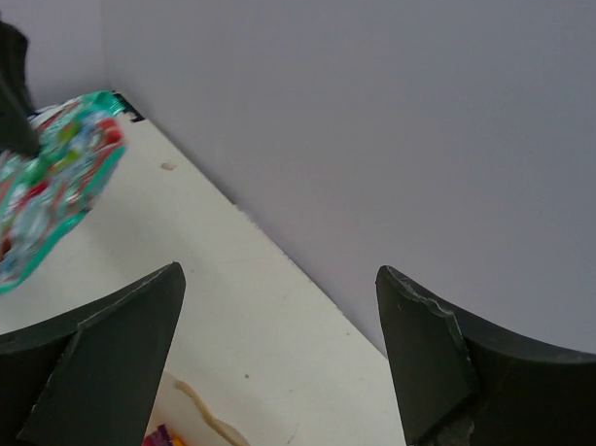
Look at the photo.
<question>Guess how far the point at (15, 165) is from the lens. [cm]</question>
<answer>29.4 centimetres.</answer>
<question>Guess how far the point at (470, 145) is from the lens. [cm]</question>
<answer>45.5 centimetres.</answer>
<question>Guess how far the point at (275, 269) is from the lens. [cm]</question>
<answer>74.2 centimetres.</answer>
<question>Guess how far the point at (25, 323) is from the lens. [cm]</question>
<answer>53.7 centimetres.</answer>
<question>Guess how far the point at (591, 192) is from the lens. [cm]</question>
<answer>39.3 centimetres.</answer>
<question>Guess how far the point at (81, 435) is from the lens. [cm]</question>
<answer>7.8 centimetres.</answer>
